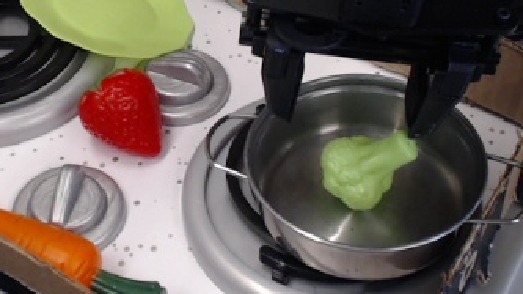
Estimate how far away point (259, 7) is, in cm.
36.2
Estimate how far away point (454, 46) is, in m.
0.364
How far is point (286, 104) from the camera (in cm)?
39.7
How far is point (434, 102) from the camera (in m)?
0.380
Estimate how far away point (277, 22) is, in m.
0.369
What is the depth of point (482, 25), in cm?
35.4
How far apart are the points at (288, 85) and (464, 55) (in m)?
0.069
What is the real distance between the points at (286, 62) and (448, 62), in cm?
6.1
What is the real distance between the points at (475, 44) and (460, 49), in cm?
0.5
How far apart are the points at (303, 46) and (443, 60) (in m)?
0.054
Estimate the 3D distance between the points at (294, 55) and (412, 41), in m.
0.047
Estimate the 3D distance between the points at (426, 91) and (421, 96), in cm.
0.9
